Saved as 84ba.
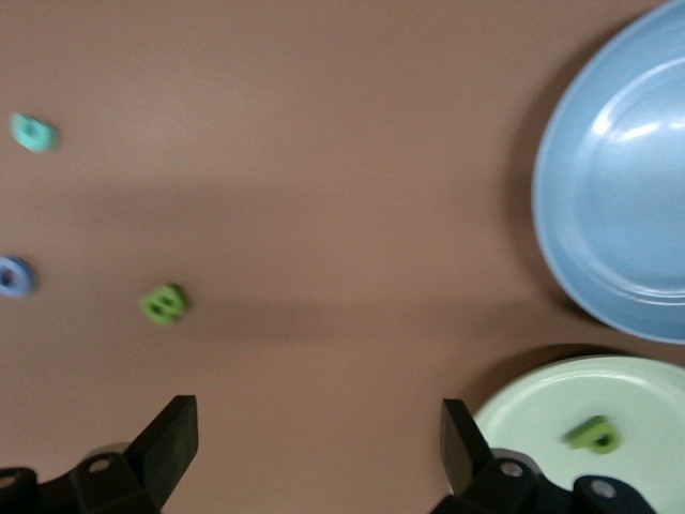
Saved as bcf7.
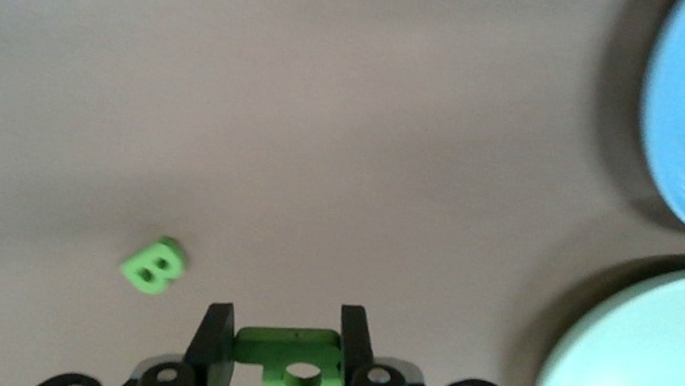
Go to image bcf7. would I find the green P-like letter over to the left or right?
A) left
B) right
A

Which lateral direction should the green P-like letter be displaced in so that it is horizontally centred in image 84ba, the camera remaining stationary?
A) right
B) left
B

